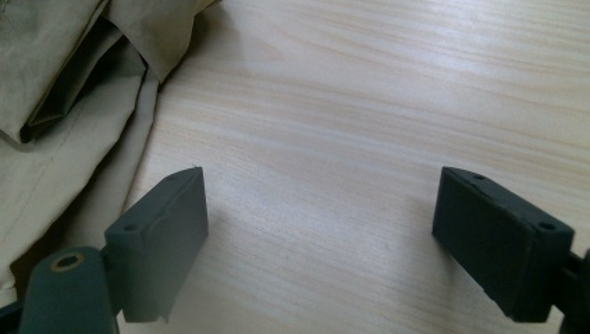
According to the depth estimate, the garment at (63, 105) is 124 mm from the camera.
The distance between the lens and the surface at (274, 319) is 93 mm.
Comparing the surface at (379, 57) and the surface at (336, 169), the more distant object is the surface at (379, 57).
